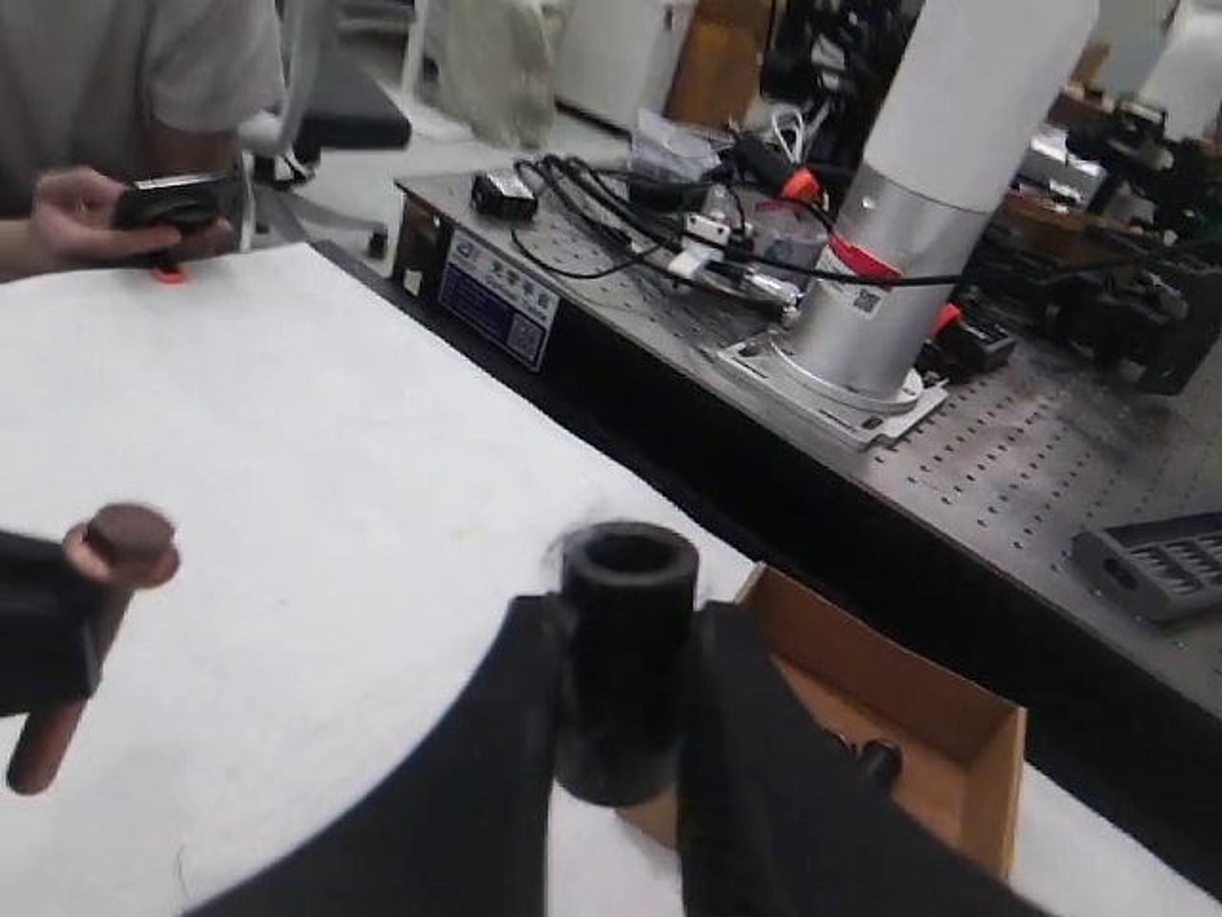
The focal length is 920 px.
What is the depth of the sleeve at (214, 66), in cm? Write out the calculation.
True span ≈ 12.0 cm
Edges: (147, 66), (281, 66)
Apparent span = 281 − 147 = 134 px
Distance from the camera = focal length × true span ÷ apparent span = 920 × 12.0 ÷ 134 = 82.4 cm
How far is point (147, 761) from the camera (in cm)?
36.1
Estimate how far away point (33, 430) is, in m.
0.48
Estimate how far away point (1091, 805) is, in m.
0.50
